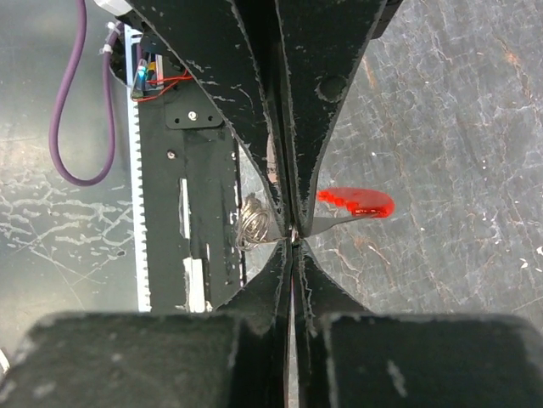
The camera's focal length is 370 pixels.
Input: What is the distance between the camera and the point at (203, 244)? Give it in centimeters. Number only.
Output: 44
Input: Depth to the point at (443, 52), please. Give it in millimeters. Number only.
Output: 422
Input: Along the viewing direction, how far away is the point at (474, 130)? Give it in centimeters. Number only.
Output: 42
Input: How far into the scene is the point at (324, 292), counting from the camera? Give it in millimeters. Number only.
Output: 89
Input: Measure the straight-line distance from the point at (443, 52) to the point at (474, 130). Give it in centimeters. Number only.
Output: 10
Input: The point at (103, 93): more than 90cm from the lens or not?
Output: No.
